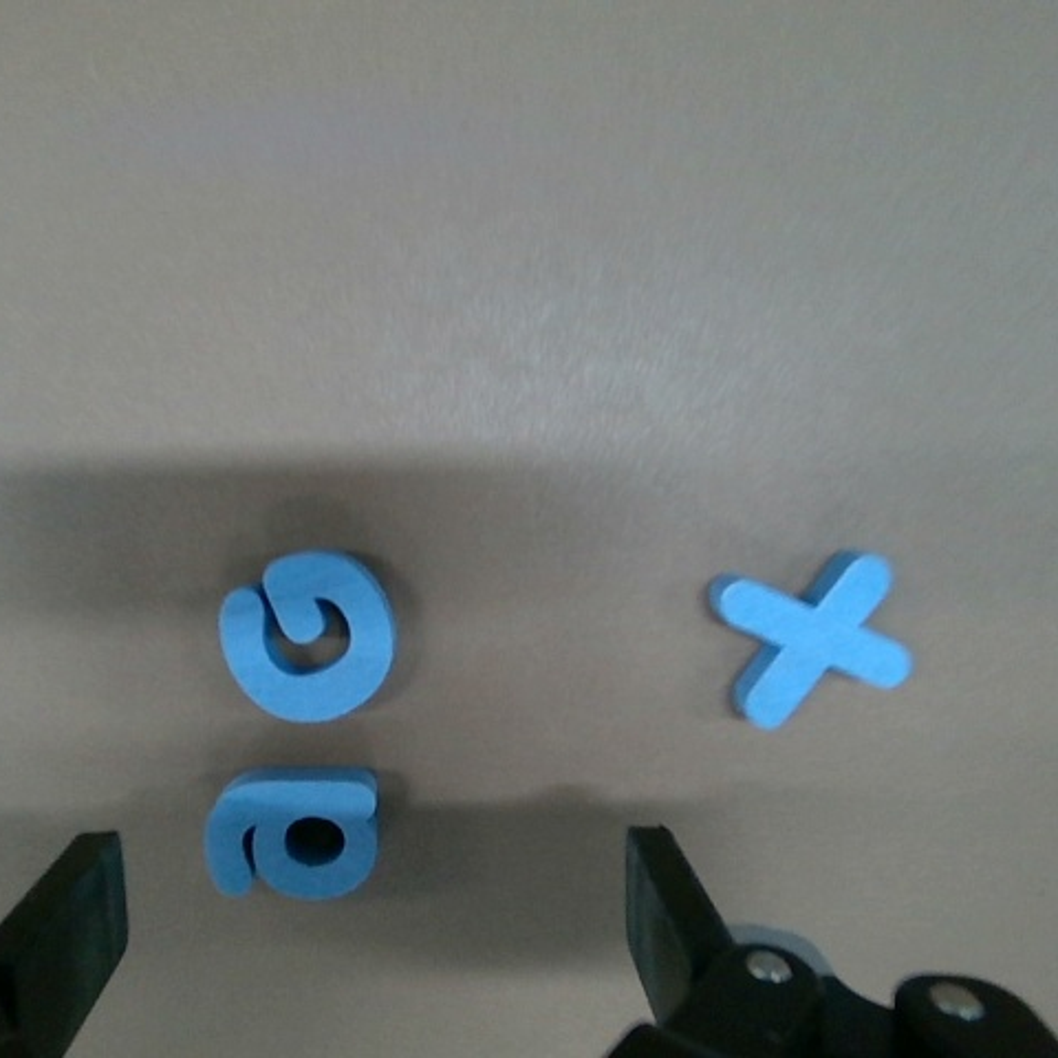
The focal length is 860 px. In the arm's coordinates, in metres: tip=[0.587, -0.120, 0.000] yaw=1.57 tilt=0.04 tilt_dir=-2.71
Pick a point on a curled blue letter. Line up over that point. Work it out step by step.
Curled blue letter: at (292, 827)
Spot straight below the gripper: (376, 843)
Error right in the image ≈ -0.017 m
Error up in the image ≈ 0.002 m
Image right, in the arm's axes = (cos(yaw), sin(yaw)) = (cos(1.57), sin(1.57)) = (0.001, 1.000)
Image up, in the arm's axes = (-sin(yaw), cos(yaw)) = (-1.000, 0.001)
Move = error right × image right + error up × image up = -0.017 × (0.001, 1.000) + 0.002 × (-1.000, 0.001) = (-0.002, -0.017) m
Target = tip + move = (0.587, -0.120) + (-0.002, -0.017) = (0.585, -0.137) m
Length of the move = √((-0.002)² + (-0.017)²) = 0.017 m
Lined up before moving (within 0.02 m)? 0.017 < 0.02, so yes
